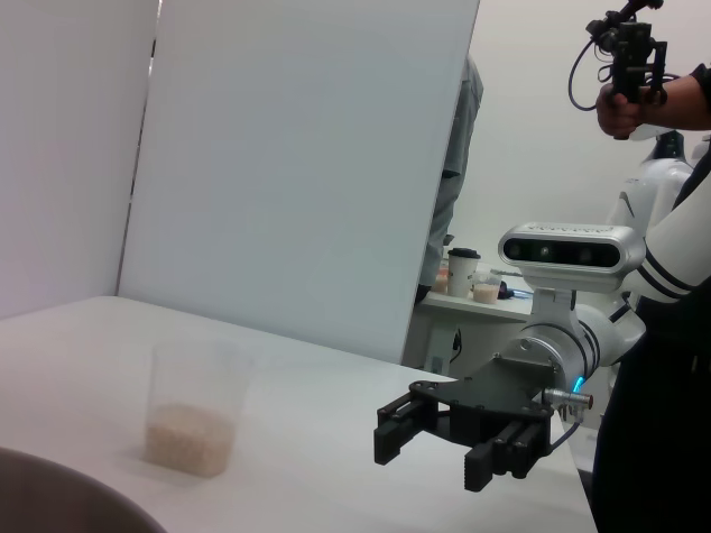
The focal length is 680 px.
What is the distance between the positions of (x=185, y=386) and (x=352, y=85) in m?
0.488

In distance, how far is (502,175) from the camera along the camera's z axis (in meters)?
2.154

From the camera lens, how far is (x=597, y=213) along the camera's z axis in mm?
2115

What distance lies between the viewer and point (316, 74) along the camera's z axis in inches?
32.88

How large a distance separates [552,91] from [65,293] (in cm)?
168.9

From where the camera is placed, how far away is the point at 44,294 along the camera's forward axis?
772mm

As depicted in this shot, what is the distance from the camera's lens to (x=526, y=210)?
2.151 metres

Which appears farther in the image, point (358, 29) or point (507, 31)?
point (507, 31)

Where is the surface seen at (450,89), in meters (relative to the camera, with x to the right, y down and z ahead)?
(0.111, -0.208, 0.806)

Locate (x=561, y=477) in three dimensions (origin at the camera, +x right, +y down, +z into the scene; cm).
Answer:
(17.4, 17.9, 58.4)

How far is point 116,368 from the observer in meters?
0.632

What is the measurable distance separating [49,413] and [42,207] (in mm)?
299

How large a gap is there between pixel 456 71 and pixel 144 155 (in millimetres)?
412

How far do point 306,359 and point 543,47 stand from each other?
1.634 metres

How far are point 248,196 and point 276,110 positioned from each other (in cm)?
11.4

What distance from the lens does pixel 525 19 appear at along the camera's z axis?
2081mm

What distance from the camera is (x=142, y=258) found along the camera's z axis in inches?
35.74

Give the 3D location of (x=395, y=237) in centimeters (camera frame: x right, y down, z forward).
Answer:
(4.9, -3.6, 83.8)

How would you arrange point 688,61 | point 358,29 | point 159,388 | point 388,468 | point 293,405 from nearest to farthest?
point 159,388 < point 388,468 < point 293,405 < point 358,29 < point 688,61

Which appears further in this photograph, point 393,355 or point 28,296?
point 393,355

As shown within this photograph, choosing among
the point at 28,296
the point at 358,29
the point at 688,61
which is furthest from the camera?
the point at 688,61

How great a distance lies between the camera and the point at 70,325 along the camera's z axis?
73.4 centimetres

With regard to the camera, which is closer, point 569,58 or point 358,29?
point 358,29
